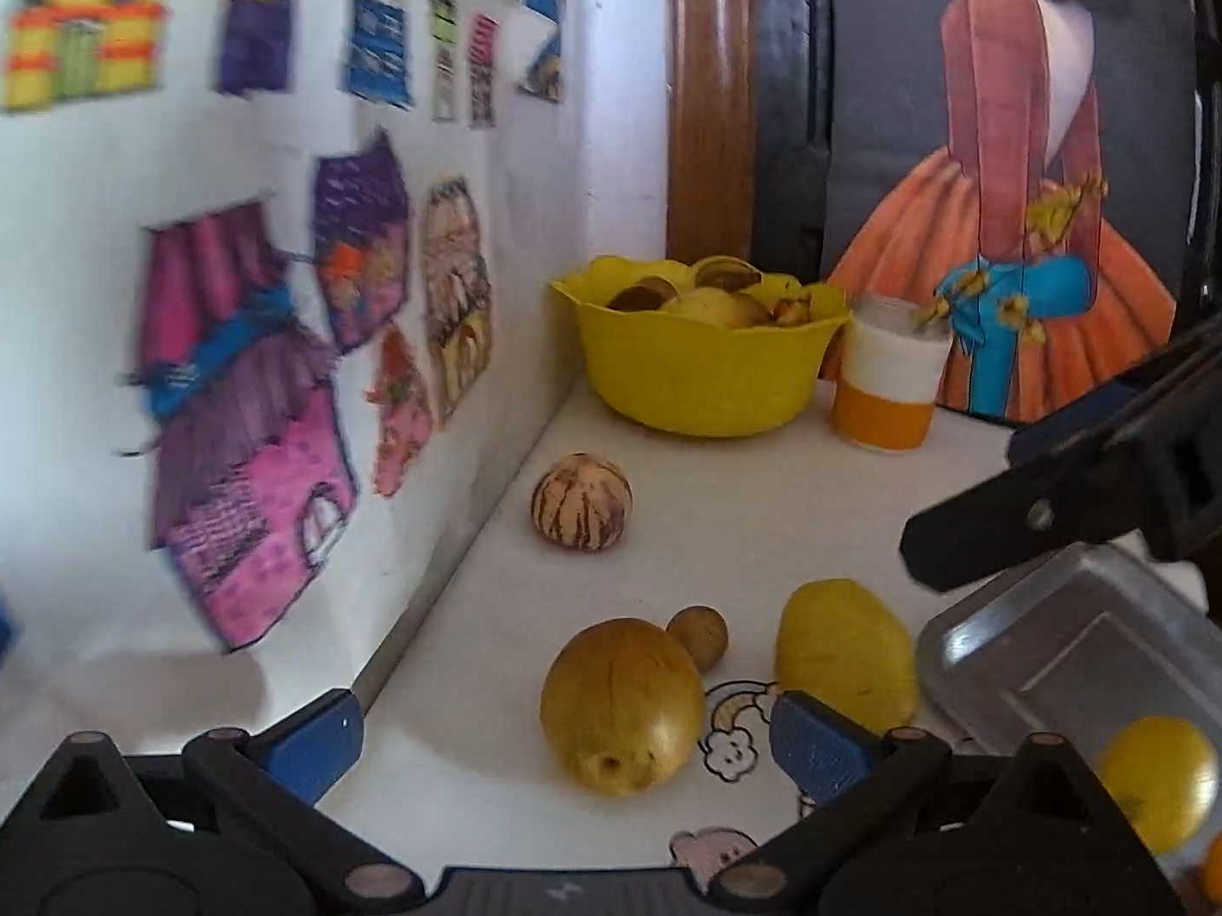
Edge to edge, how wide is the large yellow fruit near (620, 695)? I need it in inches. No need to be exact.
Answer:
2 in.
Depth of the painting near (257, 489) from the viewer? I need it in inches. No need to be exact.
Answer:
6 in.
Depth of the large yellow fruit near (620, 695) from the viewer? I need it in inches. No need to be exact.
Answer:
7 in.
